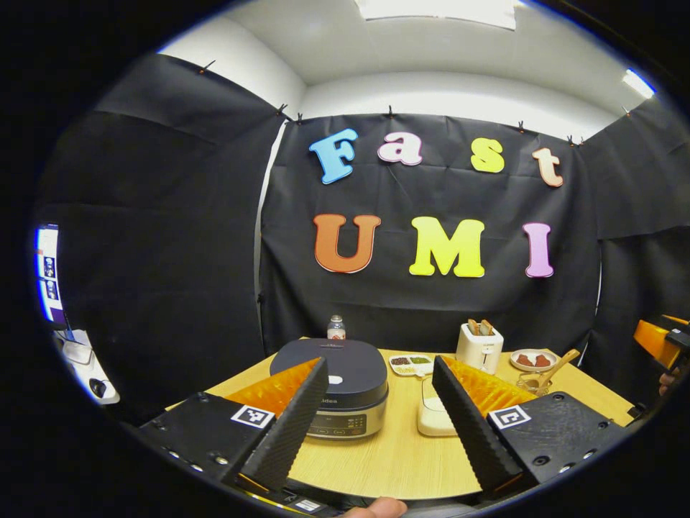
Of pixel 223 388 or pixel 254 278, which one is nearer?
pixel 223 388

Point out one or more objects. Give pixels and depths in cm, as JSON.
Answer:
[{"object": "shallow rice container", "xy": [431, 416], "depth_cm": 35.1}]

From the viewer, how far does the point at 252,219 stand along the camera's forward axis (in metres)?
1.096

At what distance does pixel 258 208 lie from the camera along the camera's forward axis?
116.2 cm

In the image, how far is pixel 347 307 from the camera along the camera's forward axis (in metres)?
1.041

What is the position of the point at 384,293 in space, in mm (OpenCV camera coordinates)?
(176, 178, 1005)

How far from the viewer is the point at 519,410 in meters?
0.049

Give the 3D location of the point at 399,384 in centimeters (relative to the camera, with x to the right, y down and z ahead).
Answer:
(14.5, 42.6, 57.6)

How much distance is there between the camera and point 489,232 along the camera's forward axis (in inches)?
35.38

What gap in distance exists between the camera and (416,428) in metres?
0.354

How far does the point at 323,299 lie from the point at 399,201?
64.1cm

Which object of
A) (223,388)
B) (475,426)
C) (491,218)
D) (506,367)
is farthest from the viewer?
(491,218)

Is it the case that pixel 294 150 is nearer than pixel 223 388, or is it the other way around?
pixel 223 388

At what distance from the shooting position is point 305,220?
3.714 ft

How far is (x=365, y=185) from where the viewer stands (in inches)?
42.51

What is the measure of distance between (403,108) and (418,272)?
1090 mm

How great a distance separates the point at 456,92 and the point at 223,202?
5.153 feet

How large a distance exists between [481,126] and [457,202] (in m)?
0.594
